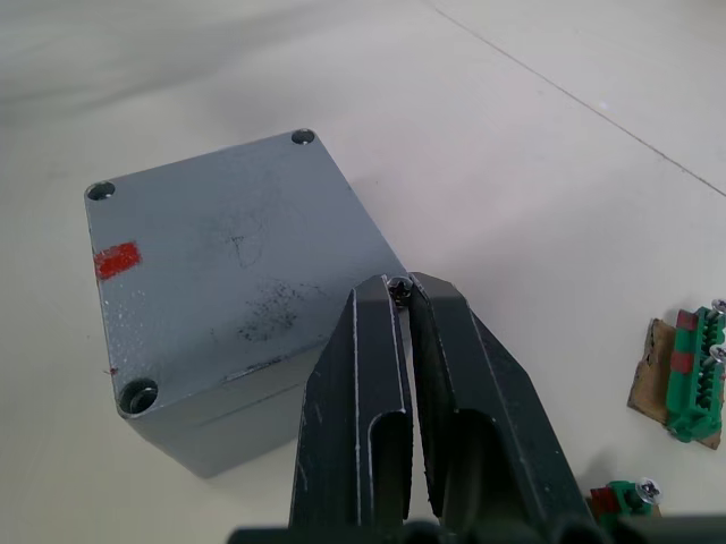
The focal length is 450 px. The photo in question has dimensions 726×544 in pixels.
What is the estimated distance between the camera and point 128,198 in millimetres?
124

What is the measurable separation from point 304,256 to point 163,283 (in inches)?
1.37

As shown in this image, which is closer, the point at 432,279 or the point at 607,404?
the point at 432,279

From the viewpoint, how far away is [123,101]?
243 millimetres

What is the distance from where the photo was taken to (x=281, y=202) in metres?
0.125

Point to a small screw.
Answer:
(399,290)

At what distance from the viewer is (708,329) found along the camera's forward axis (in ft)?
0.491

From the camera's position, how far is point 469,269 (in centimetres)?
17.6

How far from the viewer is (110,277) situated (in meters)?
0.108

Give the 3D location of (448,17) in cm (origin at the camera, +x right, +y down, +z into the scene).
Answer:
(6.2, -18.0, 31.5)

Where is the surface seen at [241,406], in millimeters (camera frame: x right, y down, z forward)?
(-28, 32, 103)

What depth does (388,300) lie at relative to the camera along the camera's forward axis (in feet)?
0.295

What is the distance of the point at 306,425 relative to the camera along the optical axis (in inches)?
2.54

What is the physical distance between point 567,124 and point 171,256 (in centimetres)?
21.7

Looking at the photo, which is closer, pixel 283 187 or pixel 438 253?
pixel 283 187

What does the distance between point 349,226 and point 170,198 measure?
0.170ft

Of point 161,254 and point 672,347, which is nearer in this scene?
point 161,254

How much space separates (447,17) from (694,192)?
0.205m
